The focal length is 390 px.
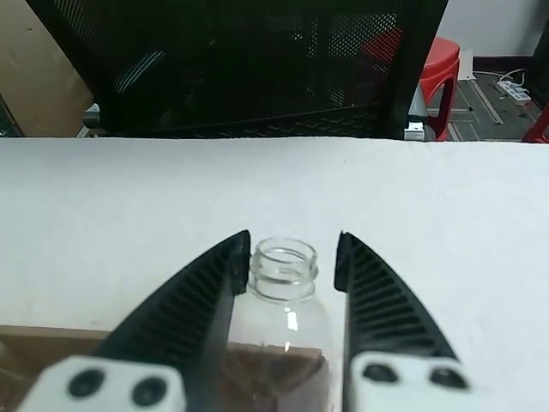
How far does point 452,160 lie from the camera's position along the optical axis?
1.152 feet

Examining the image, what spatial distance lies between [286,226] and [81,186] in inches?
7.31

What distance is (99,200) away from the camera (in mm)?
322

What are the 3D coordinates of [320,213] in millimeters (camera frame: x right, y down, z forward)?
(29, 5, 304)

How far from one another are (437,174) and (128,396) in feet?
1.044

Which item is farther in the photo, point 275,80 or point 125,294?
point 275,80

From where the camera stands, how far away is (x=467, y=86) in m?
1.972

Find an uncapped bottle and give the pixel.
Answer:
(283, 296)

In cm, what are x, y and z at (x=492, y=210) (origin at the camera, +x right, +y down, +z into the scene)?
(16.2, 0.3, 30.1)

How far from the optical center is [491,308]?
0.235m

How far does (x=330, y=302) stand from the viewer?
0.787ft

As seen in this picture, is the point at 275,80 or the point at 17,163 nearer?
the point at 17,163

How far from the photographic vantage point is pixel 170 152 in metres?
0.373

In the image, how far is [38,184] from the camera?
34.1 centimetres

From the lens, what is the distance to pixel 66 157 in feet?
1.219

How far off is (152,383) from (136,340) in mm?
15

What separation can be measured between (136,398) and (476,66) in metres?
2.278

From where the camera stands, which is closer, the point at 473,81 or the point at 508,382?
the point at 508,382
